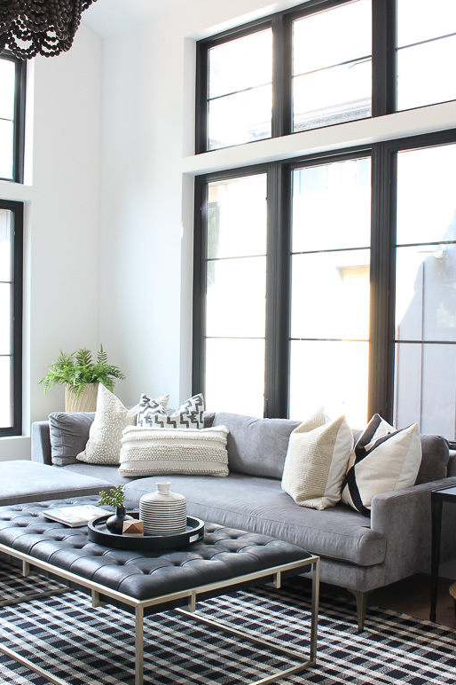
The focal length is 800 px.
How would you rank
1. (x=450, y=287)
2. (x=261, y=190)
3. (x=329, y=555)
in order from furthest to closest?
(x=261, y=190)
(x=450, y=287)
(x=329, y=555)

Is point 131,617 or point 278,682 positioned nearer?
point 278,682

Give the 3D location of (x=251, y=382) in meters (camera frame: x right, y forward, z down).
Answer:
(0.17, 5.60, 0.29)

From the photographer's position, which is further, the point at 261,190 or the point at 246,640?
the point at 261,190

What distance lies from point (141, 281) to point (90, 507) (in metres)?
2.94

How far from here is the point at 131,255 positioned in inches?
248

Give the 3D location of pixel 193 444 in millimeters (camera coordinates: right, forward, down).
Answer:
(-204, 4733, 612)

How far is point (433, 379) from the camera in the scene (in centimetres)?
454

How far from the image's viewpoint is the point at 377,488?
3.67 meters

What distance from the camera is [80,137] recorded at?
6435 mm

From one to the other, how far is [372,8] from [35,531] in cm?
362

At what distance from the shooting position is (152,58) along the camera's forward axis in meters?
6.12

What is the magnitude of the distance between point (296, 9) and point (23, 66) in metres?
2.25

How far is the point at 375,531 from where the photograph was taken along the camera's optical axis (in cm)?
340

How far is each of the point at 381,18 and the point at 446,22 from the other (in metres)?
0.42

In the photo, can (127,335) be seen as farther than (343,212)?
Yes

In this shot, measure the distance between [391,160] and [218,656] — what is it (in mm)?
3013

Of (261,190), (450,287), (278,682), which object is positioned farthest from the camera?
(261,190)

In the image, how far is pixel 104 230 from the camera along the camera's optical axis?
257 inches

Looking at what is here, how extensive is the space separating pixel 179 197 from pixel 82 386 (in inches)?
62.1

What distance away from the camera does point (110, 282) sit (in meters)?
6.49

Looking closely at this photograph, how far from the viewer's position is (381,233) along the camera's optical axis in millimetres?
4770

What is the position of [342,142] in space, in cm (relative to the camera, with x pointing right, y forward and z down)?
(69, 487, -121)
